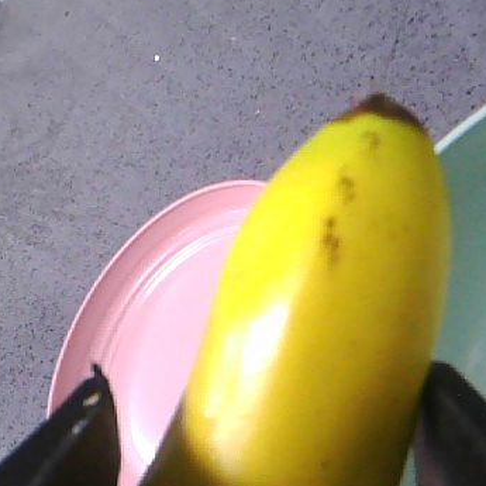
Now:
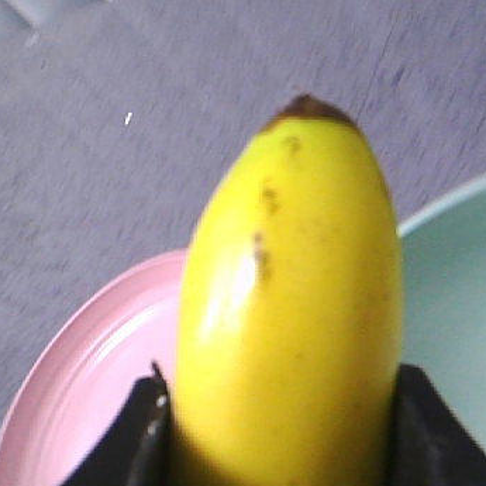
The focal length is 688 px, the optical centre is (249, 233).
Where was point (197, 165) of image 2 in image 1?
[231, 99]
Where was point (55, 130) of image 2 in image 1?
[85, 77]
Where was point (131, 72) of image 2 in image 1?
[157, 12]
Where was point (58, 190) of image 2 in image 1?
[92, 136]
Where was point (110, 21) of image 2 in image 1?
out of view
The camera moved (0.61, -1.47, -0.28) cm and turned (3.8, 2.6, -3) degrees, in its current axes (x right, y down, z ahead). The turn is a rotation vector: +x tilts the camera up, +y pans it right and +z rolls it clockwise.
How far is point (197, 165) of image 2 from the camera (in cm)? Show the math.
Match in image 1: (231, 99)
Lens distortion: small
With the camera's turn undone = (231, 99) rotated by (-3.8, -2.6, 3) degrees = (206, 144)
Disparity in y = 144 − 165 = -21 px
Pixels from centre = 144 − 233 = -89 px
Depth = (focal length × move down − pixels from centre × move ahead) ÷ disparity = (688 × (-1.47) − (-89) × (-0.28)) ÷ (-21) = (-1011.36 − 24.92) ÷ (-21) = -1036.28 ÷ (-21) = 49.3 cm
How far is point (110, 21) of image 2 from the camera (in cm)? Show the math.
Match in image 1: out of view, so can't triangulate
Depth ≈ 76.1 cm
